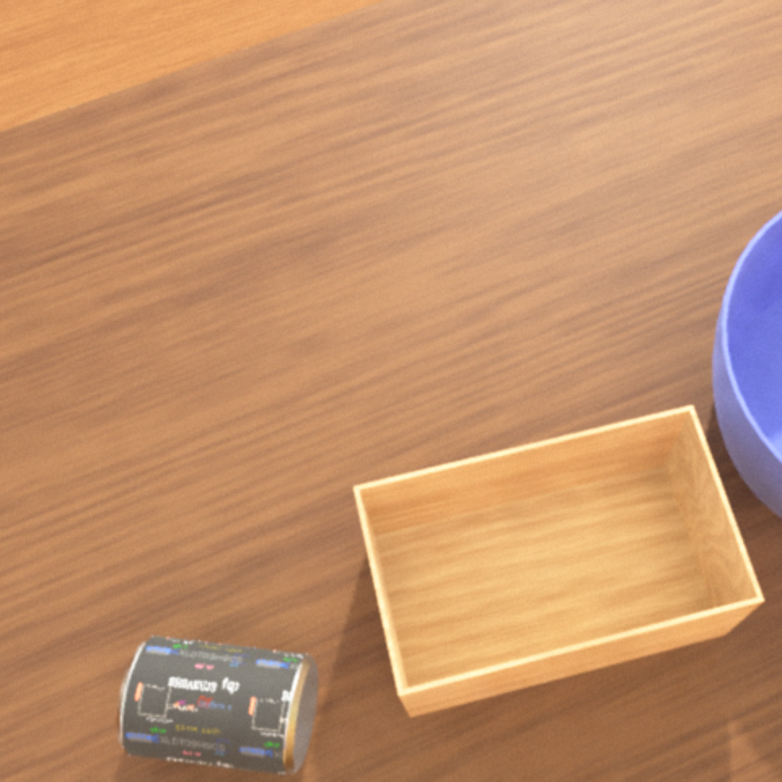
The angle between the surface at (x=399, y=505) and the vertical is 0 deg.
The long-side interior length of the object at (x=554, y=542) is 21.7 cm.
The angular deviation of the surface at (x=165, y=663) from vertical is 63 deg.
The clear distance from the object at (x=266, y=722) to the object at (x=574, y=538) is 5.1 cm.
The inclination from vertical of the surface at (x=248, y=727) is 67 deg.
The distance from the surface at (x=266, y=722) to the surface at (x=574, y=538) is 24.7 cm.
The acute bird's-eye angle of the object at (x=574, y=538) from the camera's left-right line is 12 deg.
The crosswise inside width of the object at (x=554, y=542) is 12.5 cm.
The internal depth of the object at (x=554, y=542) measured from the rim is 10.6 cm.
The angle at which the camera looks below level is 66 deg.
